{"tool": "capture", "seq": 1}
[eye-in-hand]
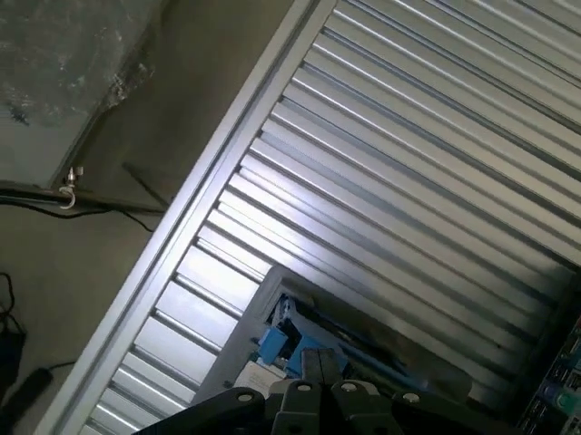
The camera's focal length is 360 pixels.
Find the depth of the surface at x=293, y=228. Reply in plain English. The camera is 33.9 cm from the surface at x=293, y=228.
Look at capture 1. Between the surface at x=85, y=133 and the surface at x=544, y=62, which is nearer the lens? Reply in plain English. I'd say the surface at x=544, y=62.
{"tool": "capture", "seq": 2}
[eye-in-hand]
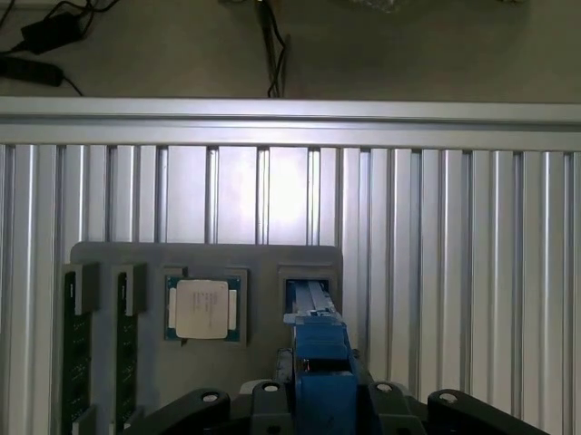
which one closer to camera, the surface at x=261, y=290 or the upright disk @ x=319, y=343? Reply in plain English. The upright disk @ x=319, y=343 is closest.
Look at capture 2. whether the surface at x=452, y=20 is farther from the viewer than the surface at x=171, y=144 yep
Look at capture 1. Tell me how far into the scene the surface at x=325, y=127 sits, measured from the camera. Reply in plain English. The camera is 34.8 cm from the surface at x=325, y=127.
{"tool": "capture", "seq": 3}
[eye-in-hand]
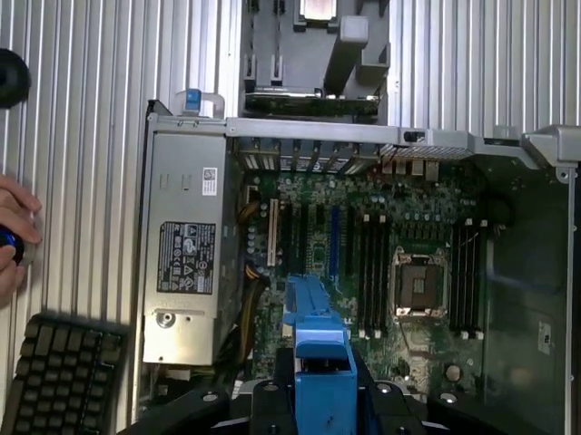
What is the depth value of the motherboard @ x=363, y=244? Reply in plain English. About 47.2 cm from the camera.
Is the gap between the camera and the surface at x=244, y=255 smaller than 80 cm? yep
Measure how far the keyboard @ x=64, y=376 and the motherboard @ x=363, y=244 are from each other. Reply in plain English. approx 41.5 cm
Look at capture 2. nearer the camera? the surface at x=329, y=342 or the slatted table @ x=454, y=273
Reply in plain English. That would be the surface at x=329, y=342.
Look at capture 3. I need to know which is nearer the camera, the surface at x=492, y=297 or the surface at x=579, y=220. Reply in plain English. Looks like the surface at x=579, y=220.
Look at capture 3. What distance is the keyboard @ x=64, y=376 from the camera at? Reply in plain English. Estimated at 44.3 cm.
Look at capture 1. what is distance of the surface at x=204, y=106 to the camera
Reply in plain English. The camera is 120.5 cm from the surface at x=204, y=106.
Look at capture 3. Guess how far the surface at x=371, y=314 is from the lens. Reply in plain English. I'd say 46.9 cm.
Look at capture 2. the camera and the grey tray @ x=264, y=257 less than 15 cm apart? nope
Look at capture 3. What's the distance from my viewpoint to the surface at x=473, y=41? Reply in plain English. I'd estimate 50.6 cm.
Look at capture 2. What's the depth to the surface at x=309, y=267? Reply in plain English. It's 26.1 cm away.
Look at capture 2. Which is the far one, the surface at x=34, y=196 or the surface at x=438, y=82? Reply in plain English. The farther one is the surface at x=438, y=82.
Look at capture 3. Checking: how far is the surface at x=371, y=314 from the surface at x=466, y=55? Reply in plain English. It comes to 38.9 cm.
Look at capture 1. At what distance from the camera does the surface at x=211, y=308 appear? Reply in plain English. I'd estimate 33.7 cm.
